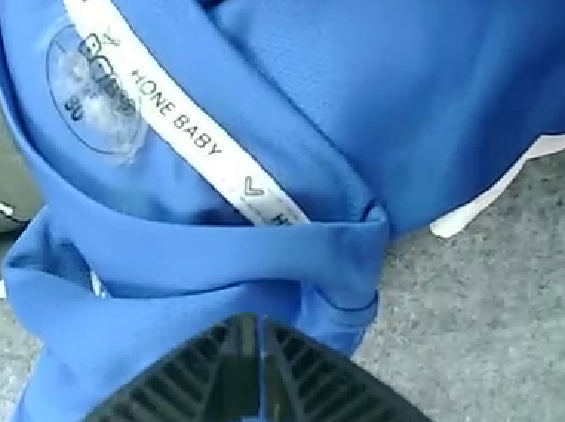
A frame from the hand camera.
Can you tell how far pixel column 174, row 364 is from the camera?
(A) 7.2 inches
(B) 4.3 inches
(B) 4.3 inches
i need the depth for pixel column 108, row 181
(A) 3.6 inches
(B) 15.0 inches
(C) 9.4 inches
(D) 5.8 inches
(D) 5.8 inches
Can you tell how far pixel column 553, row 92 is from the camera?
(A) 2.1 inches
(B) 10.6 inches
(C) 3.5 inches
(D) 6.1 inches
(D) 6.1 inches
What distance is pixel column 111, row 43 from the camera at?
(A) 5.9 inches
(B) 9.9 inches
(A) 5.9 inches
Let me check the distance from pixel column 553, row 92 to pixel column 375, row 55.
(A) 1.8 inches
(B) 11.5 inches
(C) 3.3 inches
(D) 6.2 inches
(A) 1.8 inches
Which one is less deep in the scene, pixel column 297, row 335 or pixel column 375, row 55?
(A) pixel column 375, row 55
(B) pixel column 297, row 335
(B) pixel column 297, row 335
Estimate the distance from the camera to pixel column 429, row 27.
(A) 3.5 inches
(B) 8.6 inches
(C) 5.5 inches
(D) 2.2 inches
(C) 5.5 inches
